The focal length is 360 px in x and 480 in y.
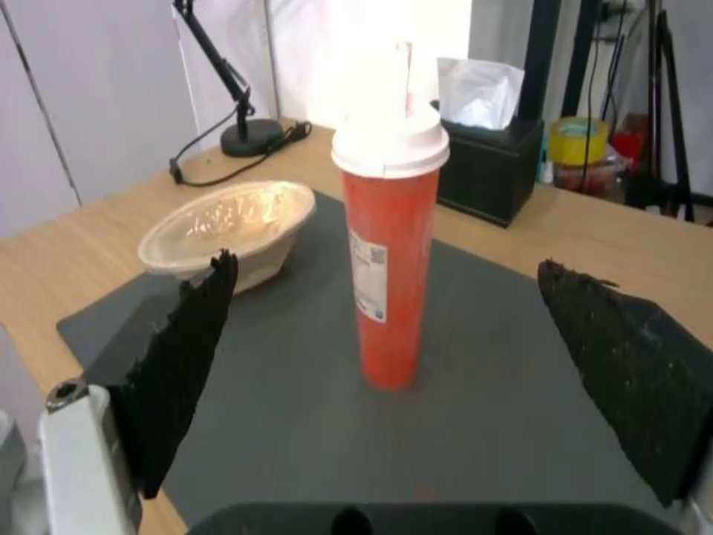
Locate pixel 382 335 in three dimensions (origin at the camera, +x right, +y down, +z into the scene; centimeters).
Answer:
(2.1, 4.5, 31.5)

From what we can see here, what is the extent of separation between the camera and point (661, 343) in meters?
0.080

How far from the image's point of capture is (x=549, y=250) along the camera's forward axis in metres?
0.496

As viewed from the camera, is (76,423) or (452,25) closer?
(76,423)

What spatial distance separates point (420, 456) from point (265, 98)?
2.906 feet

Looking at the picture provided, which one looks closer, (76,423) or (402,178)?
(76,423)

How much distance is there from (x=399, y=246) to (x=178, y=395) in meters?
0.201

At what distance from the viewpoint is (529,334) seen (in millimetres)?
388

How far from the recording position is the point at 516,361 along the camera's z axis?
1.191 feet

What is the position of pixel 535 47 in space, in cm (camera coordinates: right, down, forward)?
(34.5, -31.9, 69.2)

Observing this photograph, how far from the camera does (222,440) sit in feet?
1.041

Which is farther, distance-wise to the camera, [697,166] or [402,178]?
[697,166]

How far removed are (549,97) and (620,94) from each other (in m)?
1.847

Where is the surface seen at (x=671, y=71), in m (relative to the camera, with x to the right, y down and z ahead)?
(1.677, -0.786, 1.911)

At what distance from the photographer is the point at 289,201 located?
0.495 metres

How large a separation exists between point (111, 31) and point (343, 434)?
42.56 inches

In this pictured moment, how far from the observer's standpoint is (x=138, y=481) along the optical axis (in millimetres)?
75

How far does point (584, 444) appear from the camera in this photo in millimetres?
299

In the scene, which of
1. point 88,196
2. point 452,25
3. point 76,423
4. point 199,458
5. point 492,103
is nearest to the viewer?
point 76,423

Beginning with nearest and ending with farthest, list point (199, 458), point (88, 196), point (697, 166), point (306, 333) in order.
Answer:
point (199, 458) → point (306, 333) → point (88, 196) → point (697, 166)

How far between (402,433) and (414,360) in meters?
0.053

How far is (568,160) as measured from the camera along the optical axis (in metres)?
0.812

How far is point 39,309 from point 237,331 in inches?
10.65
